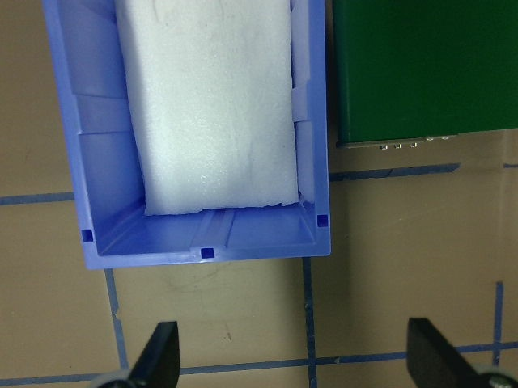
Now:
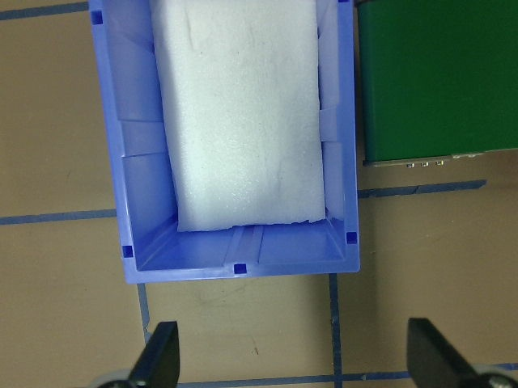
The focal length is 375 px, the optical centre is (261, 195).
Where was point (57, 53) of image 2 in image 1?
[11, 24]
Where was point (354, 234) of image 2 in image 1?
[325, 216]
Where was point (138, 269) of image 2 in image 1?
[100, 254]
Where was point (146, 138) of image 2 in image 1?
[108, 116]
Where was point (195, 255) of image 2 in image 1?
[162, 240]
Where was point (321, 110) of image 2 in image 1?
[294, 88]
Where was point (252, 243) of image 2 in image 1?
[222, 227]
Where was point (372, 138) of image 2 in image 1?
[346, 118]
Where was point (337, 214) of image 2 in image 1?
[309, 197]
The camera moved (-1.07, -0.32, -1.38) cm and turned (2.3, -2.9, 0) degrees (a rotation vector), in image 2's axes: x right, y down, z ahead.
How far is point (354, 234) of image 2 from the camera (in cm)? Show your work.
Match in image 1: (325, 216)
Lens distortion: small
With the camera's turn undone = (325, 216) rotated by (-2.3, 2.9, 0) degrees = (345, 231)
Shift in x = 345 - 354 = -9 px, too small to triangulate
Depth ~ 31.1 cm
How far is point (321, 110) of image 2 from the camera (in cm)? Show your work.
Match in image 1: (294, 88)
Lens distortion: small
With the camera's turn undone = (294, 88) rotated by (-2.3, 2.9, 0) degrees = (313, 104)
Shift in x = 313 - 321 = -8 px, too small to triangulate
Depth ~ 39.1 cm
